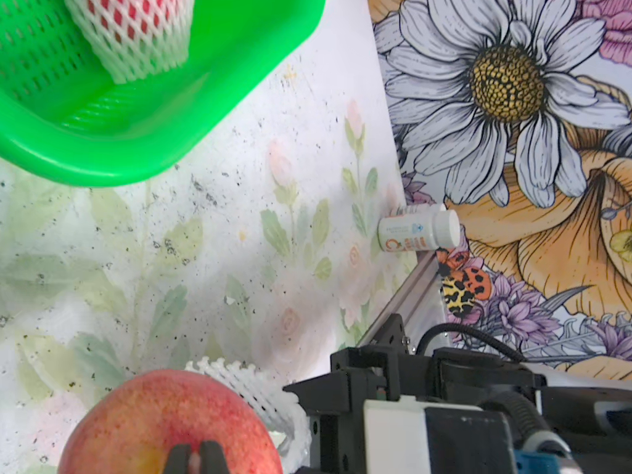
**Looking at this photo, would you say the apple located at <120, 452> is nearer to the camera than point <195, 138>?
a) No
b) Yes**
b)

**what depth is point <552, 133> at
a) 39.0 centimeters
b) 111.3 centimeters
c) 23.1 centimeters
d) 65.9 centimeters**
d)

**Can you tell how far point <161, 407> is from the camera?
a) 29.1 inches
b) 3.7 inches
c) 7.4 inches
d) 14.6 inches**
b)

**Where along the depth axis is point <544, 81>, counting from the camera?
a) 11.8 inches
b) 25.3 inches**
b)

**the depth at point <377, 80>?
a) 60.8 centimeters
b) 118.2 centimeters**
a)

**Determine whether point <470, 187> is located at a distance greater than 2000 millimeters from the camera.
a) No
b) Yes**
a)

